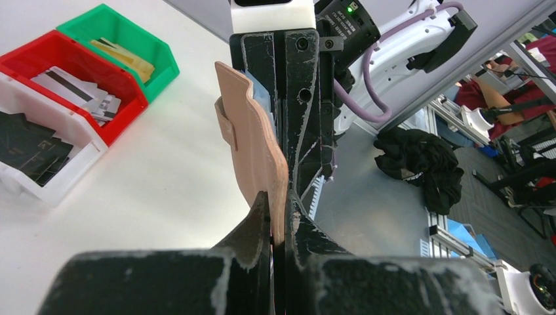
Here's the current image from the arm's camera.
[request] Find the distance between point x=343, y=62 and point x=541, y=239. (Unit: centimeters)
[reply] 412.2 centimeters
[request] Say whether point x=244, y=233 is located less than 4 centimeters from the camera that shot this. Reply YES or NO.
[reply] NO
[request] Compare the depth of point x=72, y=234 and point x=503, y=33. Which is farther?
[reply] point x=503, y=33
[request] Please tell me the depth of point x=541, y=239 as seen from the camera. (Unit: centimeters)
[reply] 311.7 centimeters
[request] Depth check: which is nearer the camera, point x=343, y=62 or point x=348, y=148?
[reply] point x=343, y=62
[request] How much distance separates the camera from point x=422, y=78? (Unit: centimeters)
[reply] 79.0 centimeters
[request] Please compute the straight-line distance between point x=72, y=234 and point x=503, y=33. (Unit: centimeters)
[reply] 94.5 centimeters
